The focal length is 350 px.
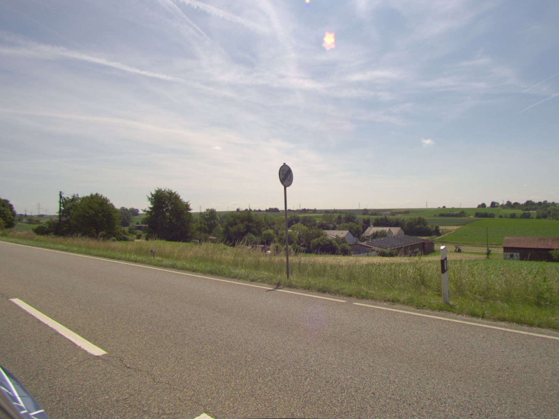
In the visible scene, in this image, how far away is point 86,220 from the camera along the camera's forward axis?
5873cm

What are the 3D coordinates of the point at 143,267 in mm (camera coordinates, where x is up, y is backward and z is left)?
(-1894, -11710, 4542)

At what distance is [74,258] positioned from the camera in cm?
1482

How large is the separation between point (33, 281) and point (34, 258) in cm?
762

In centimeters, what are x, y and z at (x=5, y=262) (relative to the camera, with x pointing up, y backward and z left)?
(-190, -1301, 1009)

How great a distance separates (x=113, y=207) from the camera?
63058 mm

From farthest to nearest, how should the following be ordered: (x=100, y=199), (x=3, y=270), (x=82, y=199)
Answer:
1. (x=82, y=199)
2. (x=100, y=199)
3. (x=3, y=270)

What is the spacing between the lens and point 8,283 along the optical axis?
8190 millimetres

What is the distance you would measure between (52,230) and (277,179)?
76.1m

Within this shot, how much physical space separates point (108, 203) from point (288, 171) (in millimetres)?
60837

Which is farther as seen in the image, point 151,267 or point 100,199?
point 100,199

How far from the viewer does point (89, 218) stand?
5934cm

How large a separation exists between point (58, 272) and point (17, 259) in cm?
535

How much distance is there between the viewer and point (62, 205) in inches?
2771

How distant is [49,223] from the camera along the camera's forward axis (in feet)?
231

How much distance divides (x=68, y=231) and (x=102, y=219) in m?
14.8

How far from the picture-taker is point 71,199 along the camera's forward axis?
7294 cm

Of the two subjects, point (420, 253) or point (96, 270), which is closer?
point (420, 253)

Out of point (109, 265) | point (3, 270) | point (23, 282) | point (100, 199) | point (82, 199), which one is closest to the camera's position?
point (23, 282)

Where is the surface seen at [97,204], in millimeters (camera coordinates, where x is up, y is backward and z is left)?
(851, -61156, 31581)

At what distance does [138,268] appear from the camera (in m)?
11.7

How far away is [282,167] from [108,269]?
6550 mm
